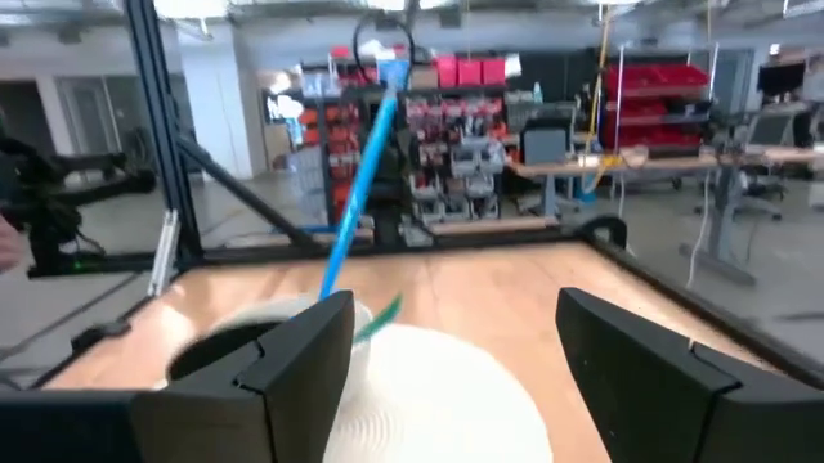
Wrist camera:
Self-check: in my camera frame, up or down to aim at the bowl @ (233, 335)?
down
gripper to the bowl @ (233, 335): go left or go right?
left
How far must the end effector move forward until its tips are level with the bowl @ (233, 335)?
approx. 11.8 centimetres
